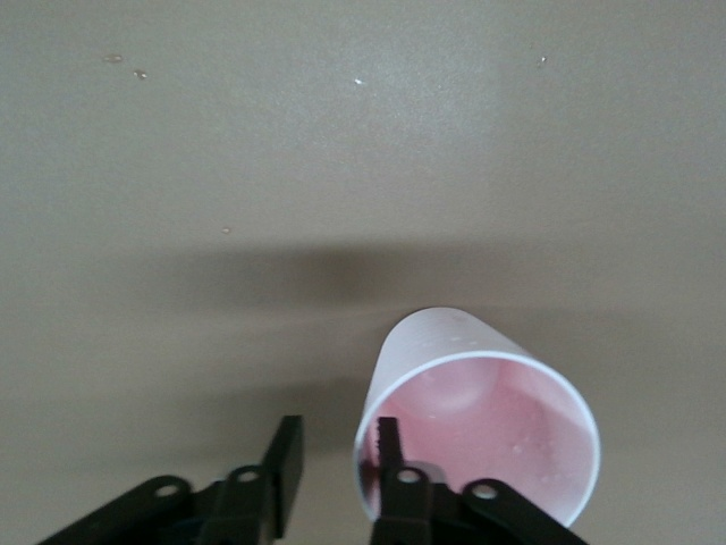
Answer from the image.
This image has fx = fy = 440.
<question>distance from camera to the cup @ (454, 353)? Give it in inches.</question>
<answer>5.3 in.</answer>
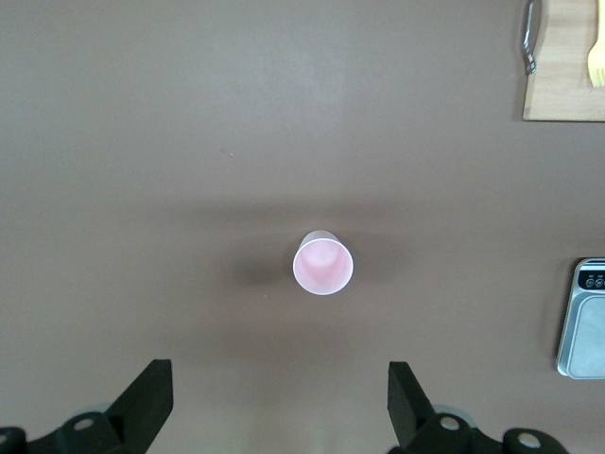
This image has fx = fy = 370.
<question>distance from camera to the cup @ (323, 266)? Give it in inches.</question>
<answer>21.5 in.</answer>
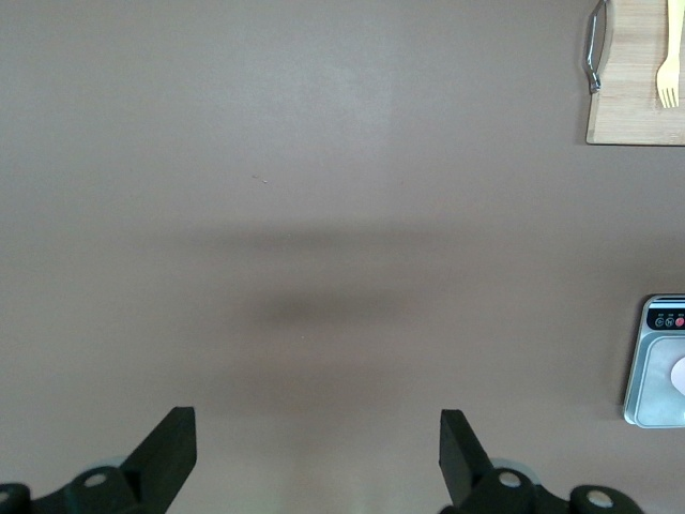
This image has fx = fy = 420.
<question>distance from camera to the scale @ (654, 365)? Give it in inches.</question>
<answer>22.6 in.</answer>
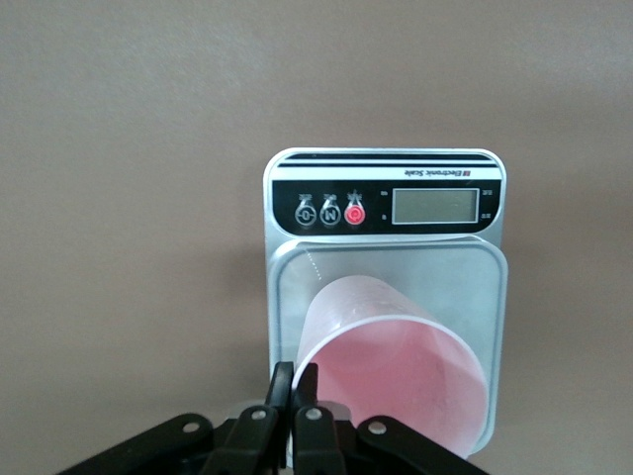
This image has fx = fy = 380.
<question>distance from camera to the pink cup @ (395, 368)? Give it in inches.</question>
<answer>8.1 in.</answer>
